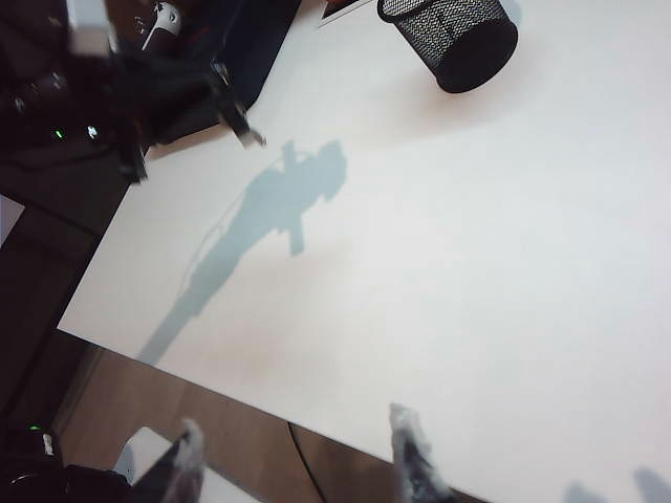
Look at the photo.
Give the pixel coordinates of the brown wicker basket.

No brown wicker basket in view.

